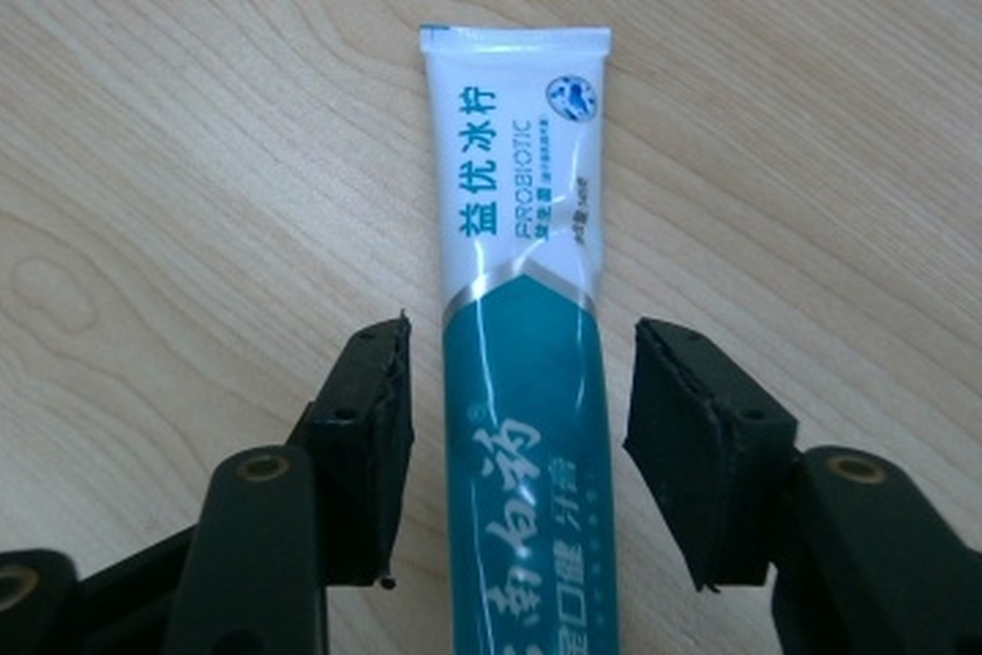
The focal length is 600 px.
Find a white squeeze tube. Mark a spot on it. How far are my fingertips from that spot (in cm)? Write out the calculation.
Where the fingertips would meet: at (520, 361), depth: about 11.2 cm
White squeeze tube: at (511, 77), depth: about 13.9 cm
Ahead = object depth - fingertip depth = 13.9 - 11.2 = 2.7 cm
Right of the fingertips: about 0.0 cm
Down from the fingertips: about -6.5 cm
Distance = sqrt(ahead^2 + right^2 + down^2) = sqrt(2.7^2 + 0.0^2 + (-6.5)^2) = 7.0 cm
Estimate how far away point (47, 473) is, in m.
0.14
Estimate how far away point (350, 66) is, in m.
0.15
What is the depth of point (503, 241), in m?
0.13
